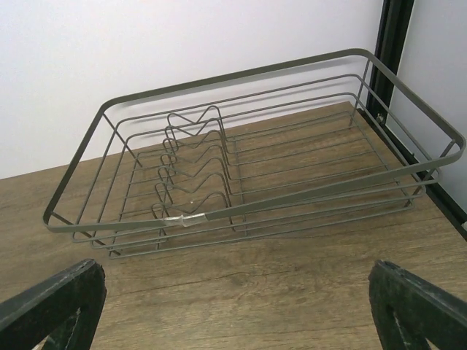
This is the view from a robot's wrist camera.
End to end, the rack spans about 40.6 centimetres.
